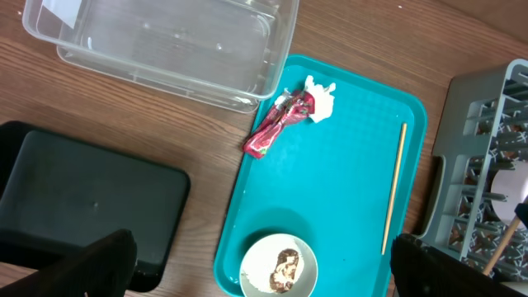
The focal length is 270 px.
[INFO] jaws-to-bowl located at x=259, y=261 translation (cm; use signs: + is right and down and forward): (-1, 28, 24)
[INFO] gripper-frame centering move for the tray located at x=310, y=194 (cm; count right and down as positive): (8, 20)
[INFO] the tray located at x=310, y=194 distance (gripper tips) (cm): 38
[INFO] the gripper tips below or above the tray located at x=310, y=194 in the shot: below
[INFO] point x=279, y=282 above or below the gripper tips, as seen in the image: below
